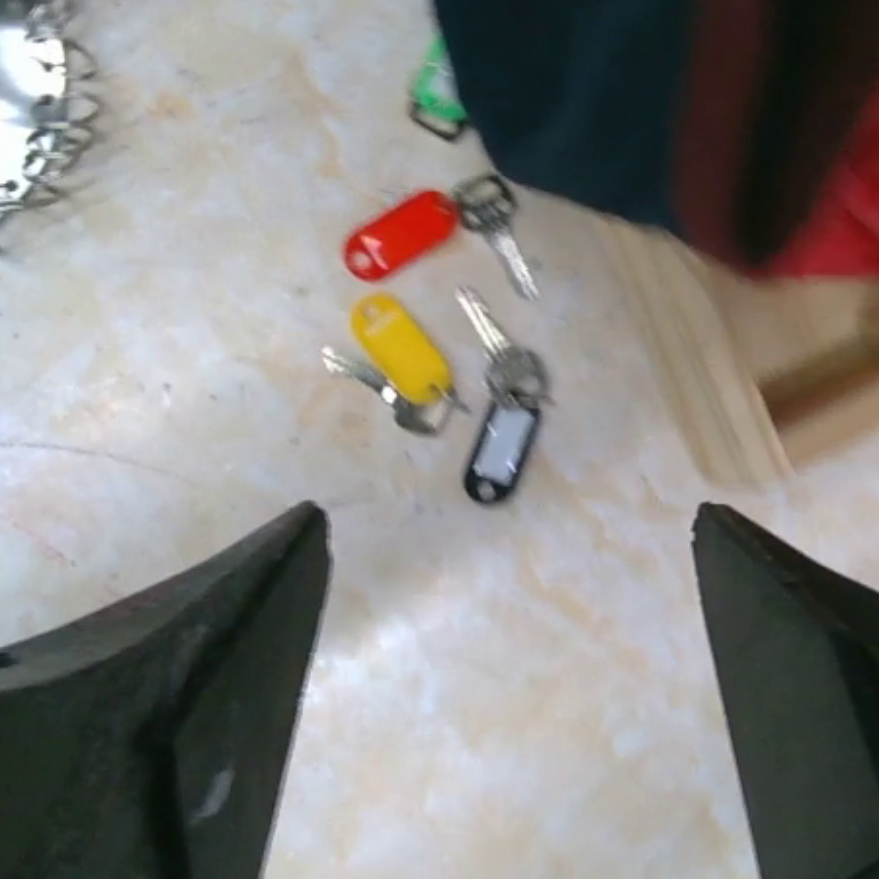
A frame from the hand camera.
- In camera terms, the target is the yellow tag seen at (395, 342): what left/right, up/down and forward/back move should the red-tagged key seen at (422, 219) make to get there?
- 1.0cm left, 4.9cm down and 0.2cm back
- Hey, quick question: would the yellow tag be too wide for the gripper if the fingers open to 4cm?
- no
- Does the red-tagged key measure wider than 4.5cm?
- no
